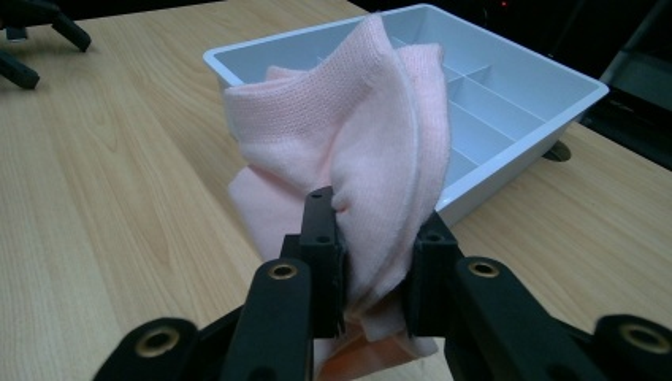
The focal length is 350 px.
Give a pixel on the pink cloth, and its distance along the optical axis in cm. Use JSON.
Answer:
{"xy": [357, 150], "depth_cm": 8.9}

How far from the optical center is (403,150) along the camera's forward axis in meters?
0.08

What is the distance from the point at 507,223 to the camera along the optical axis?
30.3cm

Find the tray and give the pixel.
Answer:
(506, 88)

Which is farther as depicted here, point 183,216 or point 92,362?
point 183,216

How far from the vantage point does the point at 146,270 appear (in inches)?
9.41

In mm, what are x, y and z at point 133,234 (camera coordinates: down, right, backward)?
(33, -152, -259)

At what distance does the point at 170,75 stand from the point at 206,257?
0.901 ft

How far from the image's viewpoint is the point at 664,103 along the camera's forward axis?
4.864 feet

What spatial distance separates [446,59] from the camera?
44.5 centimetres

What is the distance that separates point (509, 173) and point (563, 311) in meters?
0.12

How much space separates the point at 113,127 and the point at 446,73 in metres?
0.36

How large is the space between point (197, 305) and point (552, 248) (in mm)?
281

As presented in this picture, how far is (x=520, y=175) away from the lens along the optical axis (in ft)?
1.15

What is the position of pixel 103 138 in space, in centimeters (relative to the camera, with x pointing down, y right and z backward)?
(-4.9, -22.2, -32.8)

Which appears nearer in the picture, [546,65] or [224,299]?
[224,299]

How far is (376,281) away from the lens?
0.263 feet

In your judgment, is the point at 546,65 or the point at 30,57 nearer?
the point at 546,65

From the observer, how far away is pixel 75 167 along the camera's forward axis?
0.30 metres
